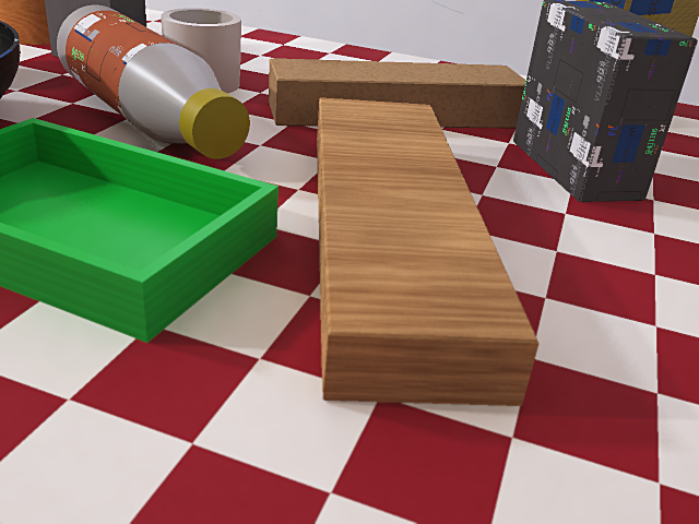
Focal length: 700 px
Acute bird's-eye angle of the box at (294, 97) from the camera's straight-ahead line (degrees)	76 degrees
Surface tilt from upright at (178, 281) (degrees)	0 degrees
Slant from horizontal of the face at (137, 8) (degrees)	90 degrees
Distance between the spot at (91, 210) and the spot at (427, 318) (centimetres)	15.7 cm
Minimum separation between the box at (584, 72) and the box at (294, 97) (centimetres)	2.2 cm
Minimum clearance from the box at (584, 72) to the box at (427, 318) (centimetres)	5.7 cm
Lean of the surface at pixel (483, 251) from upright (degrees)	90 degrees
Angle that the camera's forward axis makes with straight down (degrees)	59 degrees
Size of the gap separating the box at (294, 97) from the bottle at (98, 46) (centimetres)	3.6 cm
